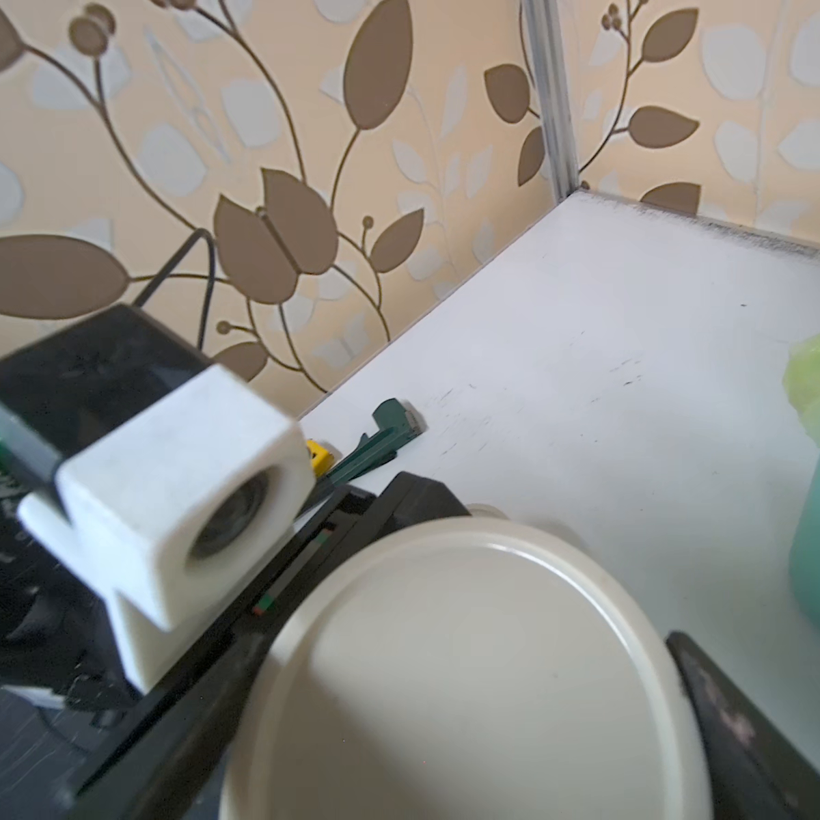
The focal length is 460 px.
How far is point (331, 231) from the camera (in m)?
0.62
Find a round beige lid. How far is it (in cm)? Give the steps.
Location: (469, 685)
Edges: (262, 668), (675, 668)
Size in pixels = 675 - 262 = 413 px
Real size ~ 7.9 cm
Depth = focal length * real size / size in pixels = 460 * 7.9 / 413 = 8.8 cm
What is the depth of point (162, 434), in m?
0.08
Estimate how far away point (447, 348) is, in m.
0.64
